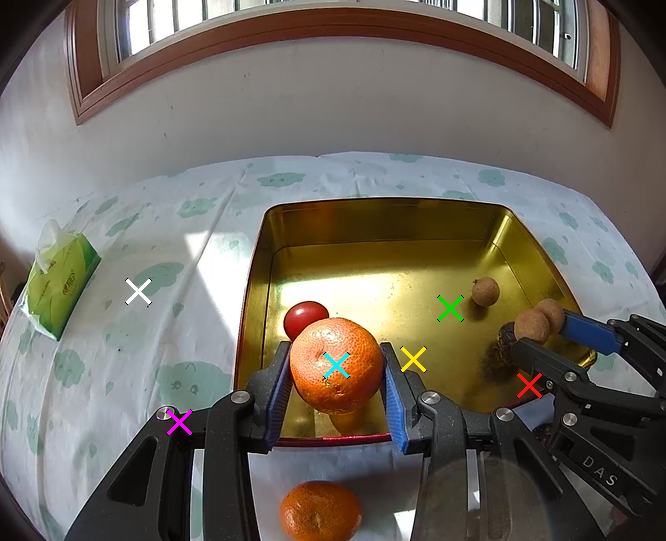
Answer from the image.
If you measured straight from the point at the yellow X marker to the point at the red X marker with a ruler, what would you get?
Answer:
10.2 centimetres
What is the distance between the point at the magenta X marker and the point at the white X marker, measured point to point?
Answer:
21.5 centimetres
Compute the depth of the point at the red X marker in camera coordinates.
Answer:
14.3 centimetres
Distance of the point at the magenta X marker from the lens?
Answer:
6.3 centimetres
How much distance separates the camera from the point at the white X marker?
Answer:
20.8 centimetres
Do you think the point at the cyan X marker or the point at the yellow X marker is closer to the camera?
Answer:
the point at the cyan X marker
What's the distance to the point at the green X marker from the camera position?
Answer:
19.4 centimetres
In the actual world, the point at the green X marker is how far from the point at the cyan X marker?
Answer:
13.8 centimetres
